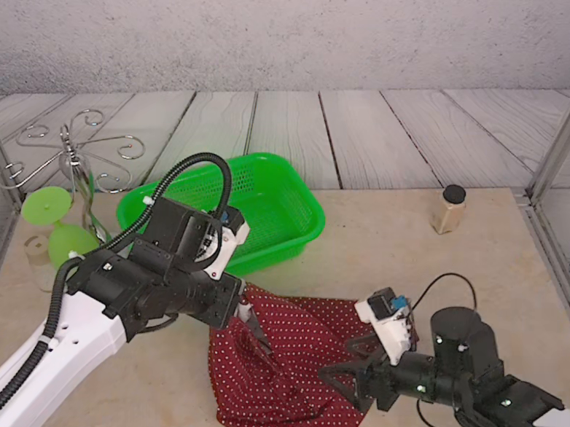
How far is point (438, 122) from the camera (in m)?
1.141
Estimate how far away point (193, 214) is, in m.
0.590
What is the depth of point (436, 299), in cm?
105.5
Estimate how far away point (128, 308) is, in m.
0.511
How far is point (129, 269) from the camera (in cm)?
55.4
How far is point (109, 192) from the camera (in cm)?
86.1
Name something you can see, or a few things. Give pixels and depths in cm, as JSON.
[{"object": "small clear glass cup", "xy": [37, 252], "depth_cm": 99.9}, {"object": "small spice jar black lid", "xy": [445, 221], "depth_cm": 112.4}]
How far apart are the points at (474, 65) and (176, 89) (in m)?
0.571
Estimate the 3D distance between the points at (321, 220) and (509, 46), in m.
0.467
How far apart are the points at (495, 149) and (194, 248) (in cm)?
85.5
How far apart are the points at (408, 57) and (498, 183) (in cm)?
42.2
